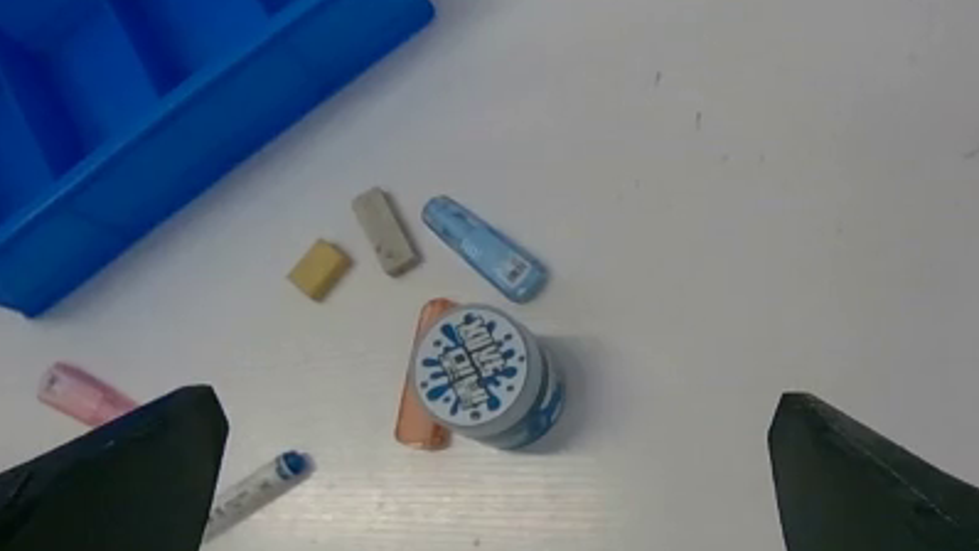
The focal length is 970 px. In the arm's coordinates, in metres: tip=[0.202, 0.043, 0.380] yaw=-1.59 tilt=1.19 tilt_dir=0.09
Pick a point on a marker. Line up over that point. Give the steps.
Marker: at (286, 471)
Going straight down, the gripper lands at: (713, 537)
Gap right in the picture ~ -0.233 m
Gap up in the picture ~ 0.039 m
Picture right, in the arm's axes = (cos(yaw), sin(yaw)) = (cos(-1.59), sin(-1.59)) = (-0.019, -1.000)
Picture up, in the arm's axes = (-sin(yaw), cos(yaw)) = (1.000, -0.019)
Move = gap right * picture right + gap up * picture up = -0.233 * (-0.019, -1.000) + 0.039 * (1.000, -0.019) = (0.043, 0.232) m
New position = tip + move = (0.202, 0.043) + (0.043, 0.232) = (0.245, 0.275) m
Length of the move = sqrt(0.043**2 + 0.232**2) = 0.236 m
Lined up before the move (within 0.02 m)? 0.236 >= 0.02, so no
